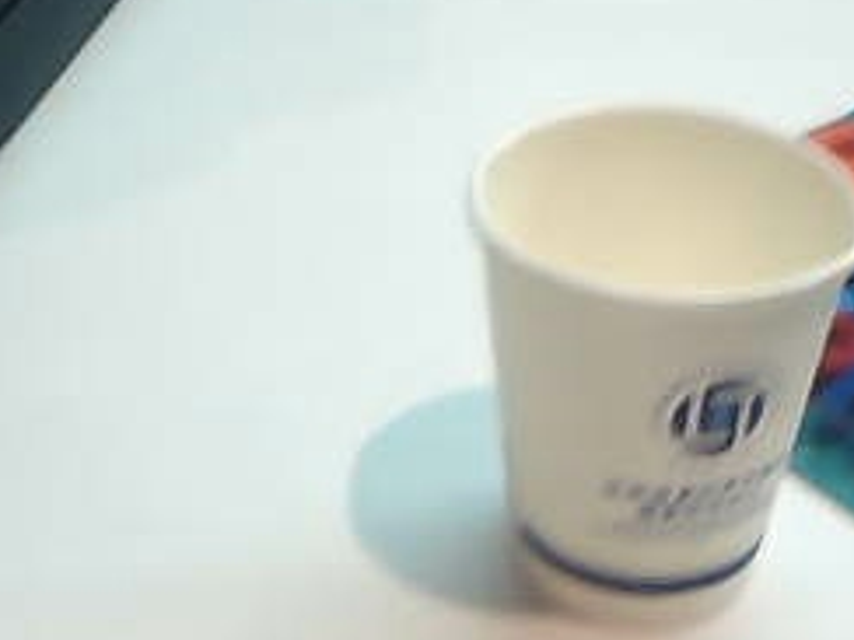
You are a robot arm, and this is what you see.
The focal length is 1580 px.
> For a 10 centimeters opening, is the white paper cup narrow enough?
yes
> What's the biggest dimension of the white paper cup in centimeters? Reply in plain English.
My estimate is 9.8 centimeters.
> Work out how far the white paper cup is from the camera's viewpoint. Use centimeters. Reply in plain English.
27.6 centimeters, roughly.
